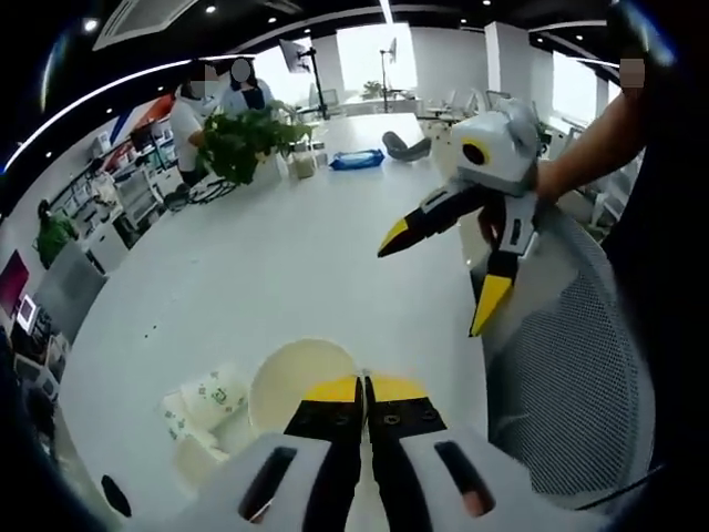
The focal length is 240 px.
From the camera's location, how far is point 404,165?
2.299 feet

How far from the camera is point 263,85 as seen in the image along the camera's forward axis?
1.60 meters

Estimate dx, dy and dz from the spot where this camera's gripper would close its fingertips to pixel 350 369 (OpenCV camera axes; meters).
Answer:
(-0.003, 0.006, -0.005)

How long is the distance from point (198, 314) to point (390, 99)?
344.4 cm

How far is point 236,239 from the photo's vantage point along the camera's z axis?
51.8cm

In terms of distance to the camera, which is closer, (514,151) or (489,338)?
(514,151)

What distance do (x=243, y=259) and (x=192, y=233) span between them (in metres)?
0.32

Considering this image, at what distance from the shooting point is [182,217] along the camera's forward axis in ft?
2.33

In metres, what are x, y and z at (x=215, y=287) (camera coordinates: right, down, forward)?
(-0.293, 0.045, 0.407)

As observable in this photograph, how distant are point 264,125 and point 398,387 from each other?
28.07 inches

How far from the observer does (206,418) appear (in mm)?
185

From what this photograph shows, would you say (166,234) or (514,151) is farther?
(166,234)

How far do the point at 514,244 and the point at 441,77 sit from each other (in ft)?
18.00

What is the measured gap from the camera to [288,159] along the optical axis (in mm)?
723

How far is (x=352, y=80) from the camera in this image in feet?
12.99

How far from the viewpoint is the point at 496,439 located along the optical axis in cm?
18.5

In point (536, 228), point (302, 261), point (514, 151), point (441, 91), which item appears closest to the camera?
point (514, 151)

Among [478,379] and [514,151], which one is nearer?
[514,151]

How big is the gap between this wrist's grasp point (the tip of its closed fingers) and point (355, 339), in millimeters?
187

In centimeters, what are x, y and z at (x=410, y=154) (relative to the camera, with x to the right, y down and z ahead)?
(16.2, -36.0, 69.1)

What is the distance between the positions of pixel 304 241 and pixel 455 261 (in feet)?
0.98

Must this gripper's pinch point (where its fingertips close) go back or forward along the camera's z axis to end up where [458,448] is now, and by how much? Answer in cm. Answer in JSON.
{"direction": "back", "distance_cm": 7.9}

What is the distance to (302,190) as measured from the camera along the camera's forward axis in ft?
2.15

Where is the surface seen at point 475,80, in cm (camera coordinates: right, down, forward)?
(249.2, -400.3, 341.3)

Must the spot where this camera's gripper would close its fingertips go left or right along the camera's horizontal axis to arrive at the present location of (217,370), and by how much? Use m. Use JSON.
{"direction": "left", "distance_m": 0.170}

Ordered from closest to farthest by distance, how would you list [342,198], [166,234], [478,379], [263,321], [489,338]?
[478,379] < [489,338] < [263,321] < [342,198] < [166,234]

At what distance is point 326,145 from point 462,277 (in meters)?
0.93
